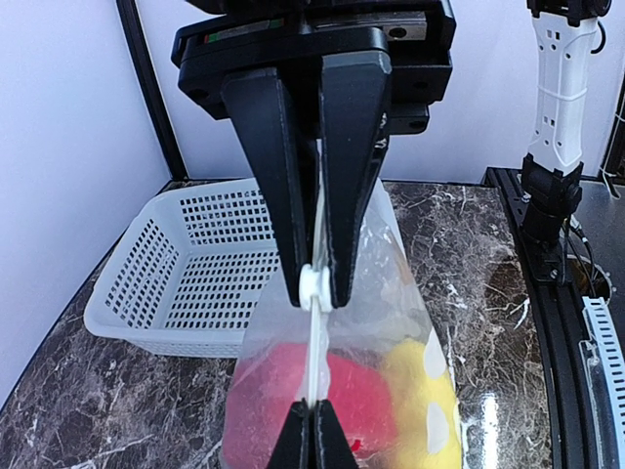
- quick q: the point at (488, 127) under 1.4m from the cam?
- Yes.
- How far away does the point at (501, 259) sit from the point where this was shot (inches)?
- Close to 16.9in.
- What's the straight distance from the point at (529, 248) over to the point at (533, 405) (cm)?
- Best guess: 24.1cm.
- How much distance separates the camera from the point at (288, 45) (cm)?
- I'd estimate 9.1cm.
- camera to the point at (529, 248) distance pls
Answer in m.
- Close to 0.419m.
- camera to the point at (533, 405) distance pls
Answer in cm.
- The point at (533, 405) sits about 26.5cm away.
